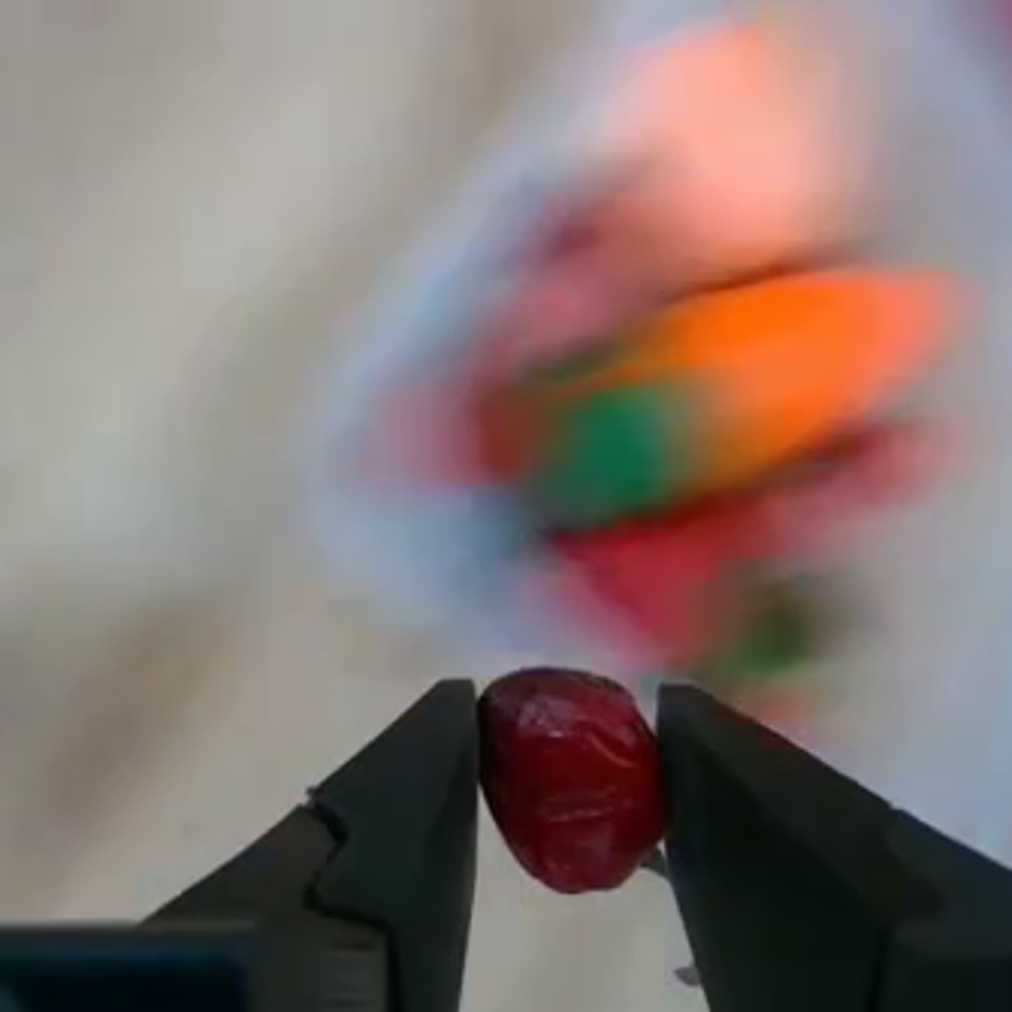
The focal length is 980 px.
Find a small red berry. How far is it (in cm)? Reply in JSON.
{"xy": [569, 777], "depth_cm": 9.9}
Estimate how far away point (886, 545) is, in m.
0.292
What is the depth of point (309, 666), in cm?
21.0
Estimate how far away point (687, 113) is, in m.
0.254
